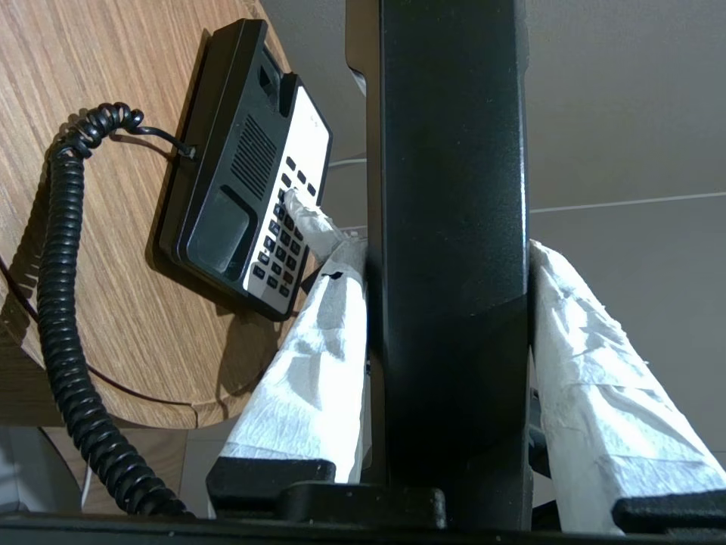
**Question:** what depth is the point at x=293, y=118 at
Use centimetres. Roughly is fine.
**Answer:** 45

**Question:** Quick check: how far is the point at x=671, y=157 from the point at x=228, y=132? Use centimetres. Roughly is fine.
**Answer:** 84

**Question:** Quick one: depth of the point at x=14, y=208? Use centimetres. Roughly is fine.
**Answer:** 26

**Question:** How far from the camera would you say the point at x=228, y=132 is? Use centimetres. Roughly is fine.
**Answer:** 36

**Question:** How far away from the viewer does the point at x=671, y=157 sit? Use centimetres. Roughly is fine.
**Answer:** 87

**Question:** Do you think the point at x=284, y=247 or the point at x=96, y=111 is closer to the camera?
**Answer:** point at x=96, y=111

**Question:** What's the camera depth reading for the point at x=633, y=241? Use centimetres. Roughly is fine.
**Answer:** 97

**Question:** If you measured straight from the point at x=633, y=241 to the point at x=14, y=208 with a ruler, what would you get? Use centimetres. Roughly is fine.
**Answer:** 102

